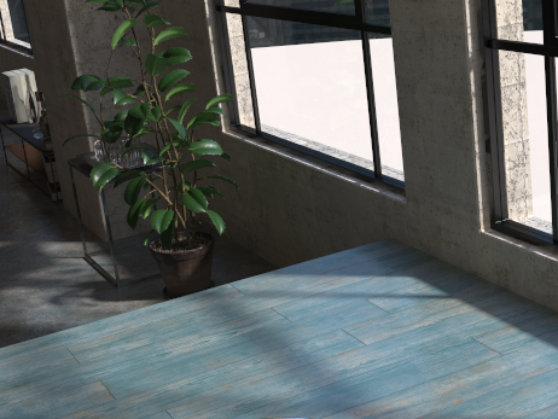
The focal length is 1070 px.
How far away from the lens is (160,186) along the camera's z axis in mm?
6183

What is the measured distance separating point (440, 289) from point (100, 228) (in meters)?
2.92

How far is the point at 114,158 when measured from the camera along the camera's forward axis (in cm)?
532

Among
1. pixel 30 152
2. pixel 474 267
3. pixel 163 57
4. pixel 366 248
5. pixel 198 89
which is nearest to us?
pixel 474 267

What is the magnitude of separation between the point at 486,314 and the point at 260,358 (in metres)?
0.74

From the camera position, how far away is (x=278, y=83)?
5043 millimetres

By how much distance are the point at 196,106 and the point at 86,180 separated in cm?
82

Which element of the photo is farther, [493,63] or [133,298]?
[133,298]

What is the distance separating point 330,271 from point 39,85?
599cm

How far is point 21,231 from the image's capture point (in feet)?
21.4

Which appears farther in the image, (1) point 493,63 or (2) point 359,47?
(2) point 359,47

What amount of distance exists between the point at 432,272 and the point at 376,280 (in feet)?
0.68

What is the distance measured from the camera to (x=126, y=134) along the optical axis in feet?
18.0

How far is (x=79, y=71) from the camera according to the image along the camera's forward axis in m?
5.82

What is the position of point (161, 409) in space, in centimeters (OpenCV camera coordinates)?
(-34, 58, 307)

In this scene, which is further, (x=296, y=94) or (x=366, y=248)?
(x=296, y=94)

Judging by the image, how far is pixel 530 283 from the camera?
3.50 m

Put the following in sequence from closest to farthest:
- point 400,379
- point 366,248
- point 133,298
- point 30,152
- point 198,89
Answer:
point 400,379 → point 366,248 → point 133,298 → point 198,89 → point 30,152

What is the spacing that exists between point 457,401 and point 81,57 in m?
3.55

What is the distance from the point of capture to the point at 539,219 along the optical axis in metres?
3.50

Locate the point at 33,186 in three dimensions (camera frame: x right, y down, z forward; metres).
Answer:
(-1.74, -0.16, 7.54)

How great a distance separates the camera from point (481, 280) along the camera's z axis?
146 inches

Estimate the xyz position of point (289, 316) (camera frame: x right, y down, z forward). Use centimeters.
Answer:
(3, 36, 361)
